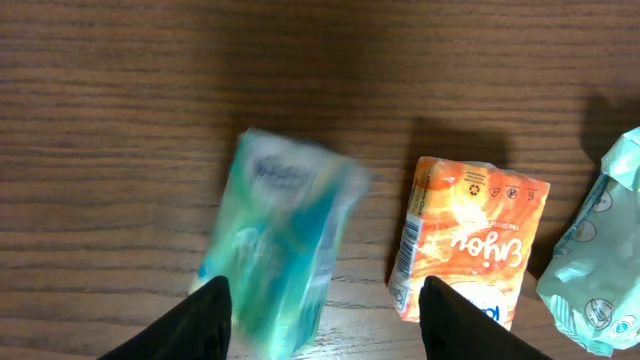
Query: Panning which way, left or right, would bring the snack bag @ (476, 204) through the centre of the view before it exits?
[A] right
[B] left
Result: [A] right
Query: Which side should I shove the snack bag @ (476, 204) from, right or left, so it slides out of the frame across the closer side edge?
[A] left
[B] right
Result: [A] left
